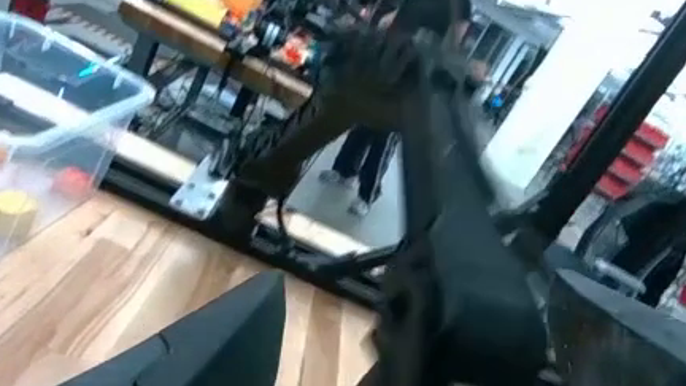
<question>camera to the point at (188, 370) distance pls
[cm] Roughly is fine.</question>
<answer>6</answer>
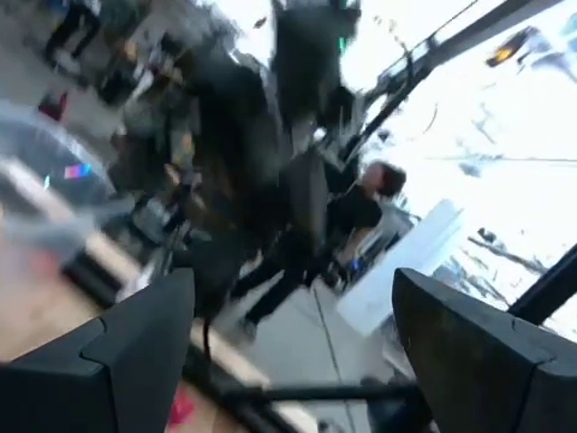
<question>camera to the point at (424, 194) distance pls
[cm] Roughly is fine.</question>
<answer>502</answer>
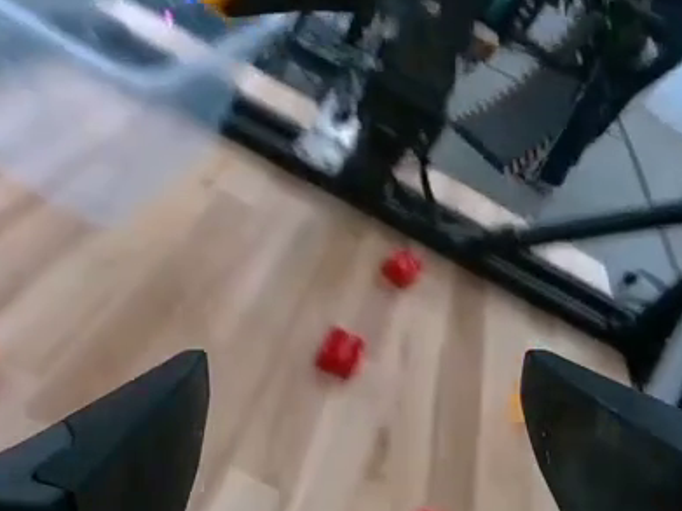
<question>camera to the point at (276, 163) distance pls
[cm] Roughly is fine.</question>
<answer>62</answer>
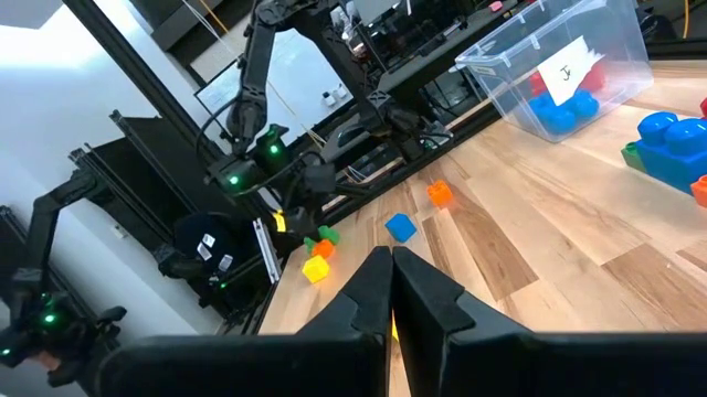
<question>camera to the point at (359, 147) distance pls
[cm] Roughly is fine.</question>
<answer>114</answer>
